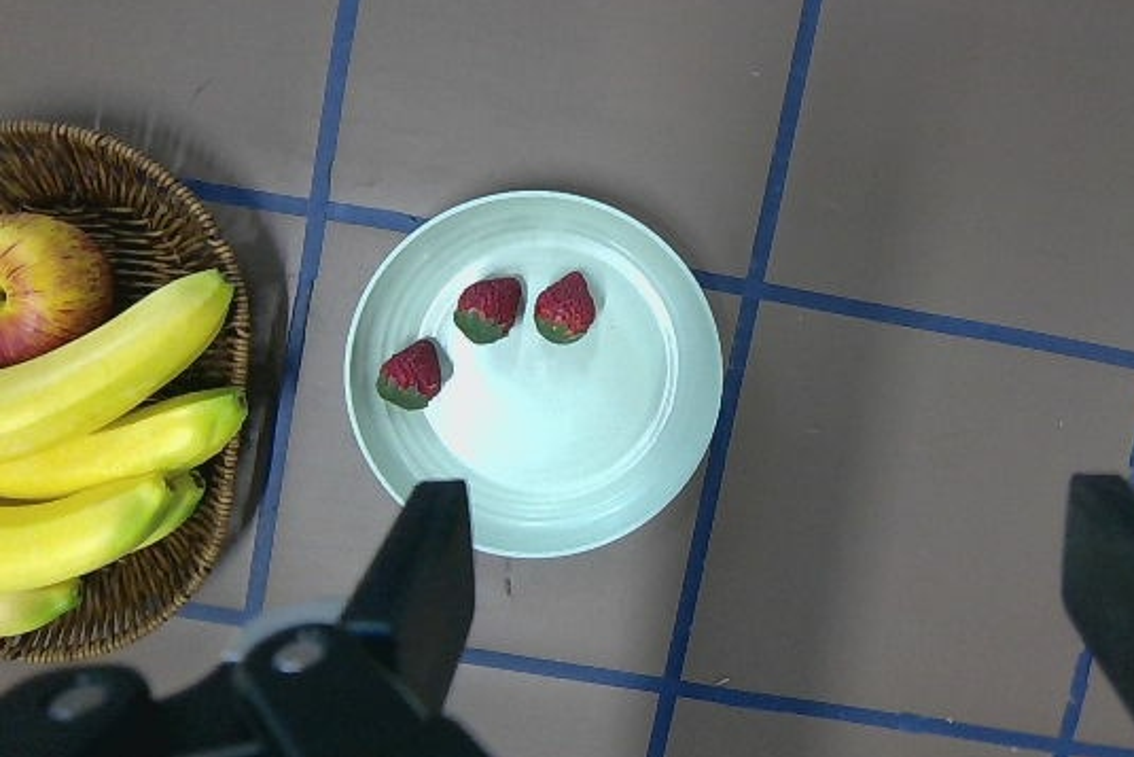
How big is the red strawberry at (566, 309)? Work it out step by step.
Physical span: about 3.1 cm
Opposite edges: (537, 324), (591, 297)
Span in the image = sqrt((591 - 537)^2 + (324 - 297)^2) = 60 px
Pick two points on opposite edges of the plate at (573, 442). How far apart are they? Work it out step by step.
Physical span: about 19.7 cm
Opposite edges: (375, 276), (696, 467)
Span in the image = sqrt((696 - 375)^2 + (467 - 276)^2) = 374 px
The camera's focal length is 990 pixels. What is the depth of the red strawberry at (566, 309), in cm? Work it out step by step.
Distance from the camera = focal length * physical span / span in the image = 990 * 3.1 / 60 = 51.1 cm
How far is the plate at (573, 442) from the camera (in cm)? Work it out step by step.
Distance from the camera = focal length * physical span / span in the image = 990 * 19.7 / 374 = 52.1 cm
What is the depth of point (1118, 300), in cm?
56.1
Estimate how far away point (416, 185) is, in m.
0.534
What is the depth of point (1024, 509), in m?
0.573
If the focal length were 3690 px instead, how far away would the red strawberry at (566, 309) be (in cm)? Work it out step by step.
Distance from the camera = focal length * physical span / span in the image = 3690 * 3.1 / 60 = 190.7 cm
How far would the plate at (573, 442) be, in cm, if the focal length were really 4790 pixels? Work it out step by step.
Distance from the camera = focal length * physical span / span in the image = 4790 * 19.7 / 374 = 252.3 cm
